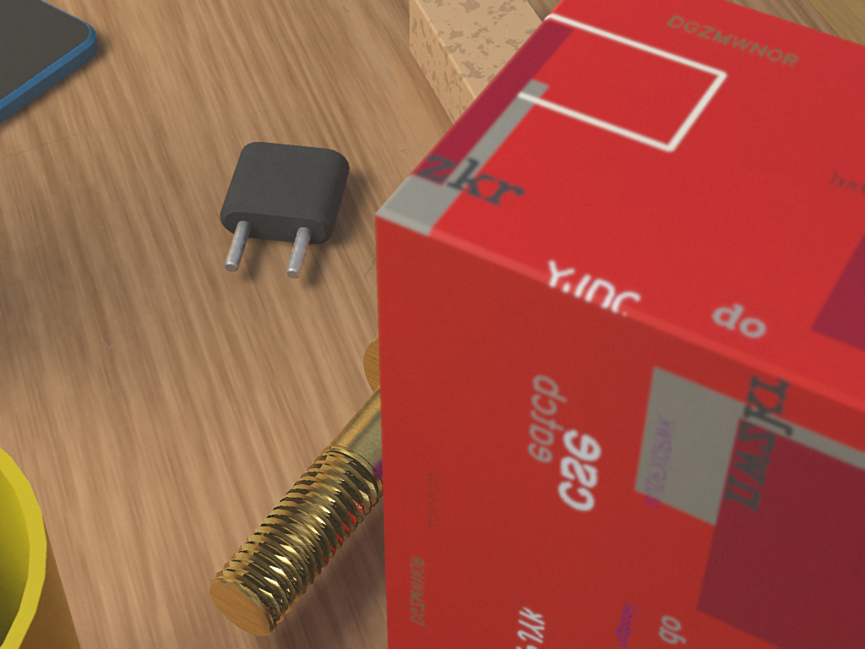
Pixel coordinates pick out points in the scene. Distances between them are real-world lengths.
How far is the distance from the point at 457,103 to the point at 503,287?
341mm

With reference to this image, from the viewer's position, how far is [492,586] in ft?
0.823

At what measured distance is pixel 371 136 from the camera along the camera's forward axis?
21.44 inches

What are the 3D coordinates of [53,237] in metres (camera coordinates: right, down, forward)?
(-0.119, -0.027, 0.511)

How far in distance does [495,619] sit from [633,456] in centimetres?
5.6

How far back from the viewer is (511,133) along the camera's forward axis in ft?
0.709

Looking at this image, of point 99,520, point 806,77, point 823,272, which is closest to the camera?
point 823,272

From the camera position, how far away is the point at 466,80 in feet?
1.717

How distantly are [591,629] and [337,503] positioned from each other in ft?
0.568

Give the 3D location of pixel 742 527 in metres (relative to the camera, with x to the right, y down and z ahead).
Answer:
(0.040, 0.026, 0.210)

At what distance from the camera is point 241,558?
39.9 centimetres

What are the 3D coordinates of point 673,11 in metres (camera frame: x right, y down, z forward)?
(0.035, -0.045, 0.234)

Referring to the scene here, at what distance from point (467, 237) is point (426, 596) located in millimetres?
82

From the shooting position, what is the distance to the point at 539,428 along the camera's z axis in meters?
0.218

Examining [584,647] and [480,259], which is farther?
[584,647]

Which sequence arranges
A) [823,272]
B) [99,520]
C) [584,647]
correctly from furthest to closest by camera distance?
[99,520], [584,647], [823,272]

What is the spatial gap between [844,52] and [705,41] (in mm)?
19

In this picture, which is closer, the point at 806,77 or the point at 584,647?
the point at 806,77

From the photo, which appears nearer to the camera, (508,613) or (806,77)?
(806,77)

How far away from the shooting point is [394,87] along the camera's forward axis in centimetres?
56.2

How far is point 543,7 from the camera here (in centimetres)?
59.4

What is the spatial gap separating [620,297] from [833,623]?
55 millimetres

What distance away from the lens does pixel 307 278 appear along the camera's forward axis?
19.66 inches
